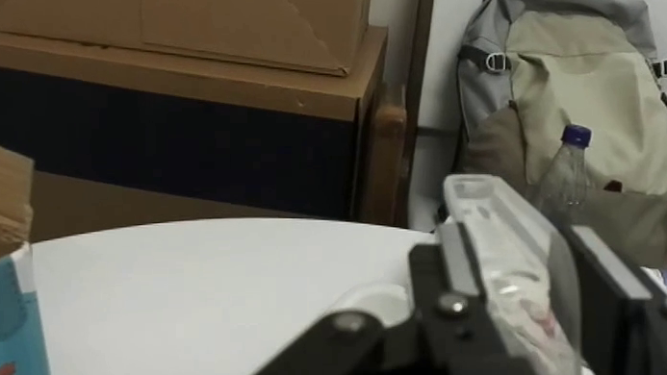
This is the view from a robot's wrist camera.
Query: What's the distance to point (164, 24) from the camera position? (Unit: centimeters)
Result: 102.7 cm
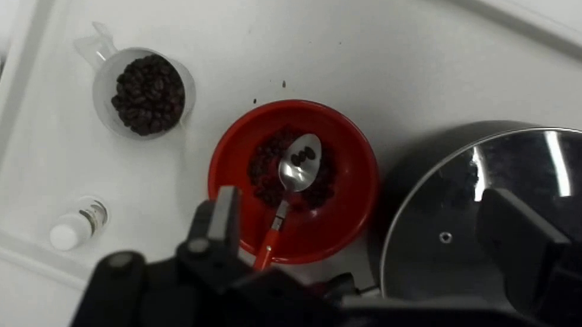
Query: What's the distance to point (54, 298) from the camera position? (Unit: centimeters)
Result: 50.0 cm
